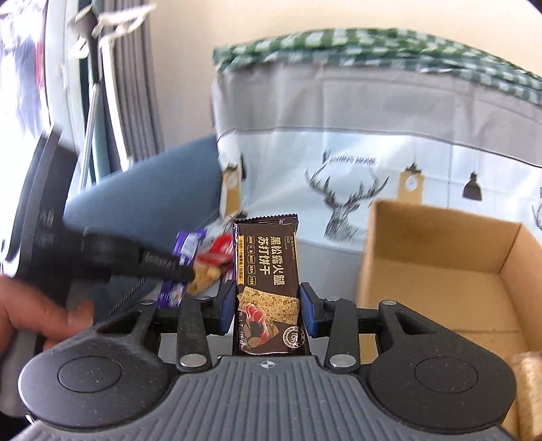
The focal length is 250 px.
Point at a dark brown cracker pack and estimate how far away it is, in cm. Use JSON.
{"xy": [267, 288], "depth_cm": 12.7}
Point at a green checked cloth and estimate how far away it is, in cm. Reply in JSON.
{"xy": [338, 47], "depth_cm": 45.5}
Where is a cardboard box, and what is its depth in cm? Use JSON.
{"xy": [440, 271], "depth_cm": 33.5}
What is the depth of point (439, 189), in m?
0.473
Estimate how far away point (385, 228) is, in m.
0.356
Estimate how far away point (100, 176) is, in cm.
72.0
